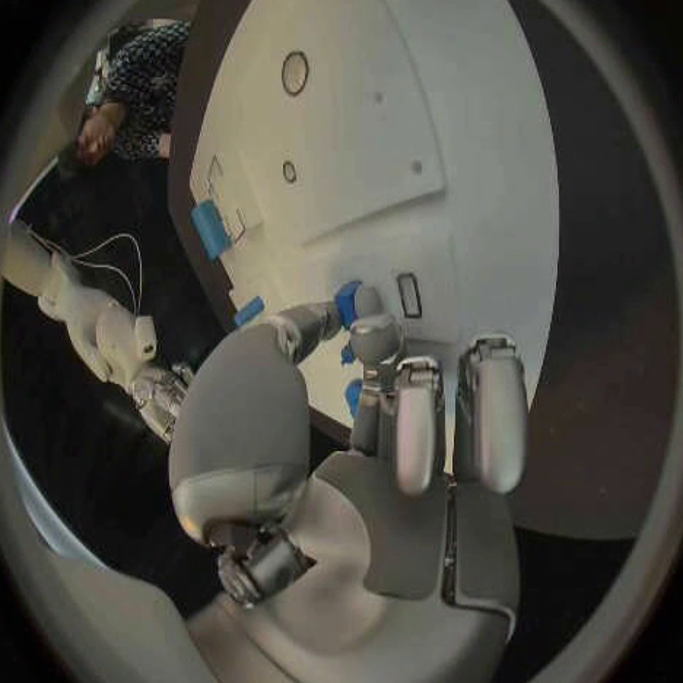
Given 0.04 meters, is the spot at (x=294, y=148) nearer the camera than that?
no
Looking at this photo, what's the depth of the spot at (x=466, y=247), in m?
0.079
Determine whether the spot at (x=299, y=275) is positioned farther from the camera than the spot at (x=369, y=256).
yes
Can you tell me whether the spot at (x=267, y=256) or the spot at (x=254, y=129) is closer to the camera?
spot at (x=254, y=129)
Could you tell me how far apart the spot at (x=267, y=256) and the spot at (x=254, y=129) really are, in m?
0.099
